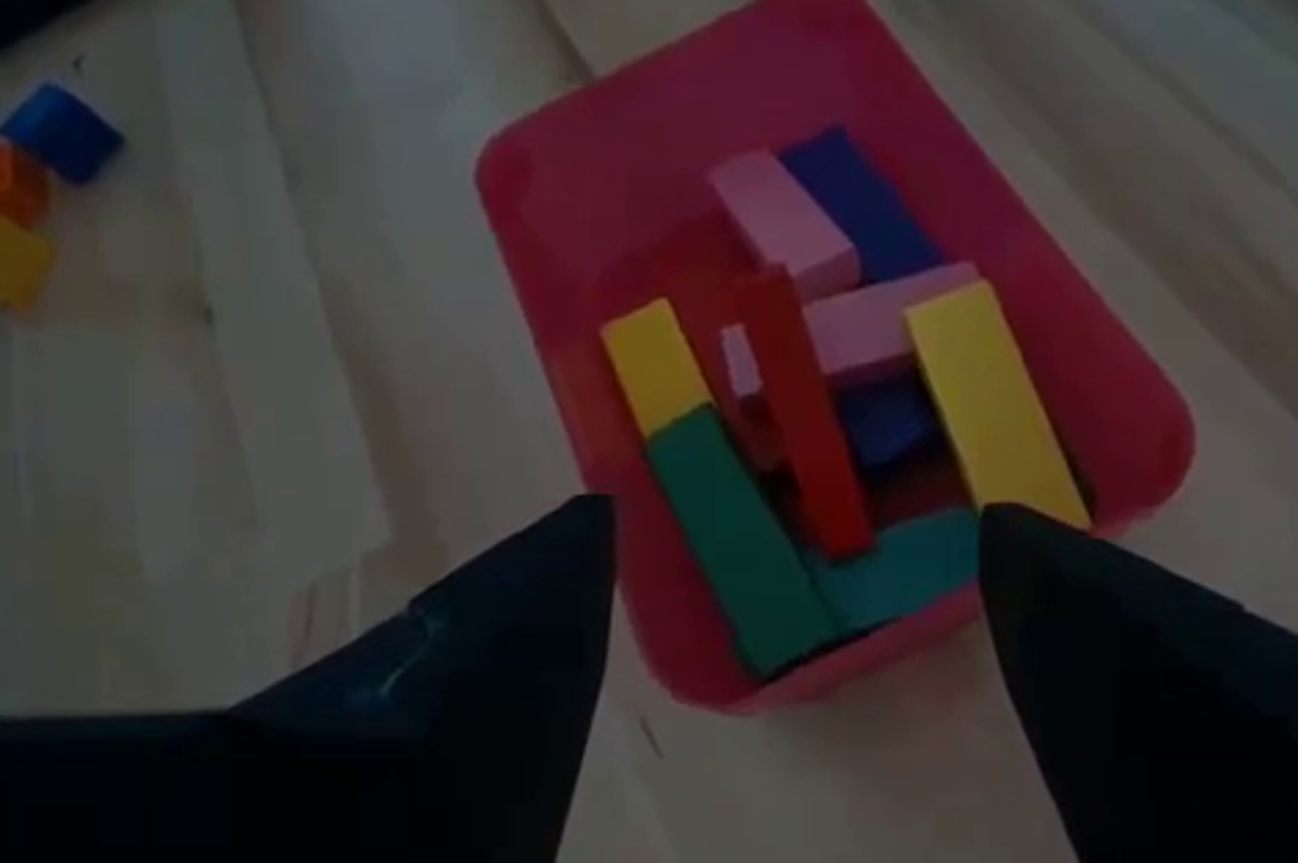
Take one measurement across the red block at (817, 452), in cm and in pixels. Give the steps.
Real size ~ 7.7 cm
Edges: (758, 275), (851, 554)
Size in the image = sqrt((851 - 758)**2 + (554 - 275)**2) = 294 px
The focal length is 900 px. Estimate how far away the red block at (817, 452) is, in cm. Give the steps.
Distance = focal length * real size / size in the image = 900 * 7.7 / 294 = 23.6 cm
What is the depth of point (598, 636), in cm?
9.7
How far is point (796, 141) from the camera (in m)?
0.30
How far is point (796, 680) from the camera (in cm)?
18.2
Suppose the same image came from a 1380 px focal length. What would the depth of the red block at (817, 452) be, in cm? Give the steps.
Distance = focal length * real size / size in the image = 1380 * 7.7 / 294 = 36.1 cm
